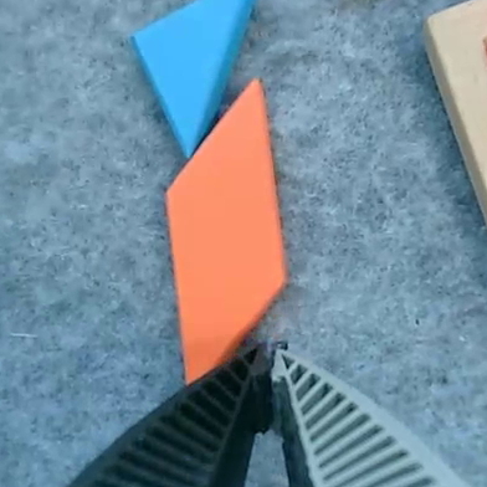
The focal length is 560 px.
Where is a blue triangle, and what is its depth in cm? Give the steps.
Position in the image: (186, 50)
Opposite edges: (133, 34), (230, 69)
Apparent size = √((230 − 133)² + (69 − 34)²) = 103 px
Real size ≈ 2.4 cm
Distance = focal length × real size / apparent size = 560 × 2.4 / 103 = 13.0 cm
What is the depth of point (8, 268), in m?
0.140
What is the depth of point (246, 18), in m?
0.133
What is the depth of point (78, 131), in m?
0.140
